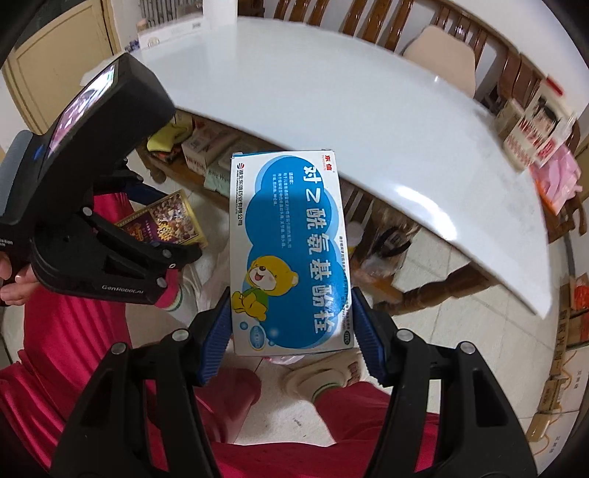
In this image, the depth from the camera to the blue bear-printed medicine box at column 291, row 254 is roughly 4.3in.
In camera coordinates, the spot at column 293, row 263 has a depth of 4.3in.
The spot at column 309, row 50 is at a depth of 12.1in.
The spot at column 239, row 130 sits 8.1in from the camera.
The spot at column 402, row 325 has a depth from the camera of 25.1in.
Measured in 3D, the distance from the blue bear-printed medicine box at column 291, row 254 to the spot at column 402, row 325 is 27.4in.
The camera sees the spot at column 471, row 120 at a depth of 11.2in.
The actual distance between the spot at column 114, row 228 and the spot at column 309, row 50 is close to 16.2in.
